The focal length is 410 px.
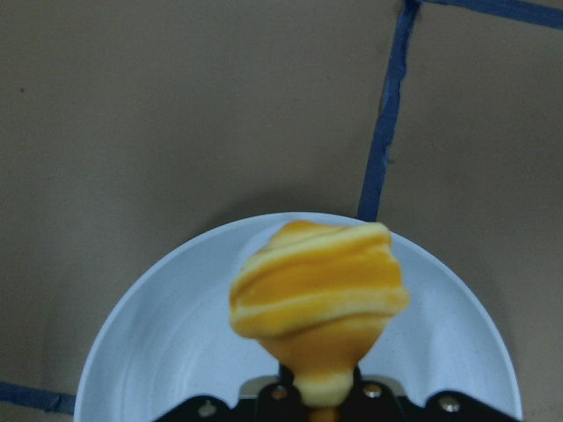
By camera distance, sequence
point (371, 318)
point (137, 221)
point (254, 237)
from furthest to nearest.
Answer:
point (137, 221), point (254, 237), point (371, 318)

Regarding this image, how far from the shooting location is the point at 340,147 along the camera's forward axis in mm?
207

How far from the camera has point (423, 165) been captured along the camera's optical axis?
20.7 centimetres

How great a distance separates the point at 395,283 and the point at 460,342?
3.62 inches

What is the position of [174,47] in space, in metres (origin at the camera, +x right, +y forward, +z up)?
(-0.054, 0.206, 0.083)

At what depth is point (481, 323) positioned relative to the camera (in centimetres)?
18.5

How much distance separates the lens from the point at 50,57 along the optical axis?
0.675 ft

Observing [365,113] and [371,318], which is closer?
[371,318]

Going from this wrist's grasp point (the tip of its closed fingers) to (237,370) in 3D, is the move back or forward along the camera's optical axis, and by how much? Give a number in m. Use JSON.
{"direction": "forward", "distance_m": 0.047}

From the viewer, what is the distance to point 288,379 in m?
0.121

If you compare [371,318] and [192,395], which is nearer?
[371,318]

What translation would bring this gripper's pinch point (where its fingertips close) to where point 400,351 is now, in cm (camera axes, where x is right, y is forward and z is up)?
(4.7, 4.5, -1.2)

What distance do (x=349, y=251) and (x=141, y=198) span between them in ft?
0.405

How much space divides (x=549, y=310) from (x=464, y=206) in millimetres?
70

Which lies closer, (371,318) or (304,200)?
(371,318)

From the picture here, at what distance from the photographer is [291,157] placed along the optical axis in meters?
0.207

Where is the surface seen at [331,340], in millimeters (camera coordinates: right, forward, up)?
(15, 122, -38)

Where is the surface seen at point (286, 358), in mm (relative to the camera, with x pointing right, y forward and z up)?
(1, 122, -44)

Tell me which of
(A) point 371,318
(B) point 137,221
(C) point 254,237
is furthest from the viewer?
(B) point 137,221

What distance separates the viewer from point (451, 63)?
0.673ft

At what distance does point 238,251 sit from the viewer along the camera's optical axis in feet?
0.635

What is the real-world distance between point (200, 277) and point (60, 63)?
0.425ft

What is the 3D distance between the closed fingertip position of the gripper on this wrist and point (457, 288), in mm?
75

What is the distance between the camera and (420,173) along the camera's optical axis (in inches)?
8.17

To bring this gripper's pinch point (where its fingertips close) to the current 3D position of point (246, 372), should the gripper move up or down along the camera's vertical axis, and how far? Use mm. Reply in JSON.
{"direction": "down", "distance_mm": 23}

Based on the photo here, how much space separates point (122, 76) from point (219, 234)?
0.097 meters

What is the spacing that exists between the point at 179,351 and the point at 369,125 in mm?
149
